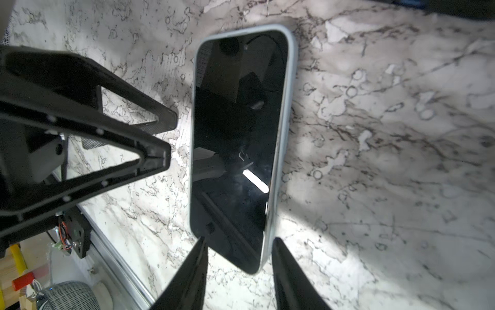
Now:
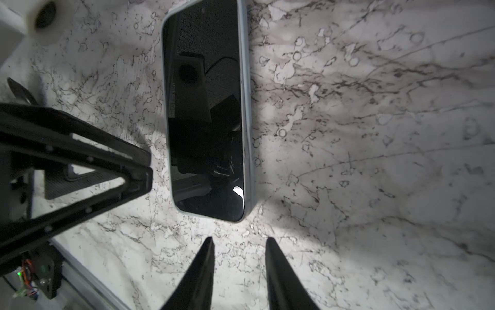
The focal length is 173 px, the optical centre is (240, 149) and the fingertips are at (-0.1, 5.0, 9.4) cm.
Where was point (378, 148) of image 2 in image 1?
[434, 222]
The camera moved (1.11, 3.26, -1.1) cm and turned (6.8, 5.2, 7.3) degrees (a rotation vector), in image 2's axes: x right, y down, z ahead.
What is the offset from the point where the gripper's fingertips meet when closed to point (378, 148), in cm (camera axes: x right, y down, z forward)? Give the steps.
Match in image 1: (434, 222)
Lens distortion: small
With the camera's turn undone = (434, 222) rotated by (-6.8, -5.2, -7.3) degrees = (418, 215)
Parallax in y = 215 − 148 = 67 px
Pixels from centre = 215 − 149 = 66 px
Depth = (focal length × move down − pixels from centre × move ahead) / parallax = (173 × 3.26 − 66 × (-1.1)) / 67 = (563.98 − (-72.6)) / 67 = 636.58 / 67 = 9.5 cm
Right of the camera = (x − centre x) × depth / focal length = (378 − 240) × 9.5 / 173 = 7.6 cm
Down from the camera = (y − centre y) × depth / focal length = (148 − 149) × 9.5 / 173 = -0.1 cm
Offset = (right, down, depth) − fingertips = (7.6, -0.1, 9.5) − (-0.1, 5.0, 9.4) = (7.7, -5.1, 0.1) cm
Between the fingers? no
